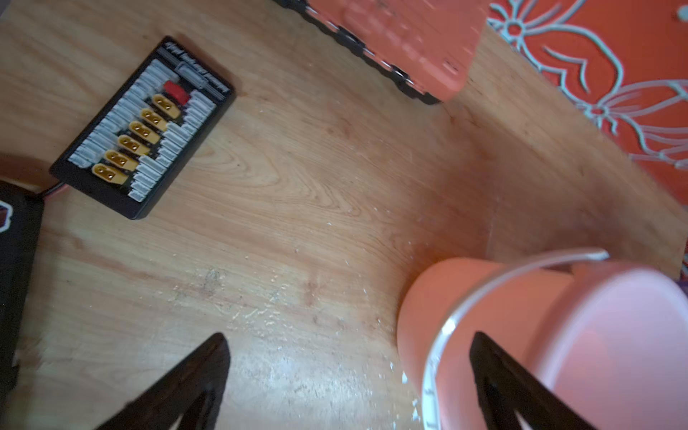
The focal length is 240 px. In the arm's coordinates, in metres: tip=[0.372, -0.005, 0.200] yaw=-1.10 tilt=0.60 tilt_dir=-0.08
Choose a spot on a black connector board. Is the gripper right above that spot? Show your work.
Black connector board: pixel (125, 158)
Going straight down, the gripper lands at: (291, 263)
Offset right in the picture: about -0.142 m
Offset up in the picture: about 0.094 m
Picture right, in the arm's axes = (cos(yaw), sin(yaw)) = (cos(-1.10), sin(-1.10)) = (0.454, -0.891)
Picture up, in the arm's axes = (-sin(yaw), cos(yaw)) = (0.891, 0.454)
Move = offset right * picture right + offset up * picture up = -0.142 * (0.454, -0.891) + 0.094 * (0.891, 0.454) = (0.019, 0.169) m
Goal = tip + move = (0.372, -0.005) + (0.019, 0.169) = (0.391, 0.164) m
Length of the move = sqrt(0.019^2 + 0.169^2) = 0.170 m
Lined up (within 0.02 m)? 0.170 >= 0.02, so no
